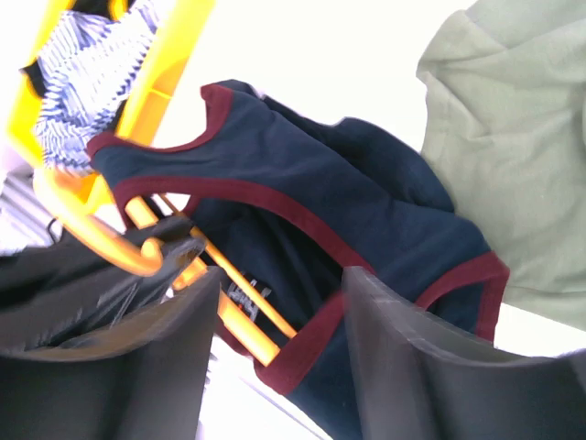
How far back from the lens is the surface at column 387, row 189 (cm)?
33.9 centimeters
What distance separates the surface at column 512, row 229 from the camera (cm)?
30.2 centimeters
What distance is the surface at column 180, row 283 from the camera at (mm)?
205 millimeters
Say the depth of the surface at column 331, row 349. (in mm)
184 millimeters
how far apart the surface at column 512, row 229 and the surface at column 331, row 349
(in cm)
21.2 centimeters
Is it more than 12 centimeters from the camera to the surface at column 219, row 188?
yep
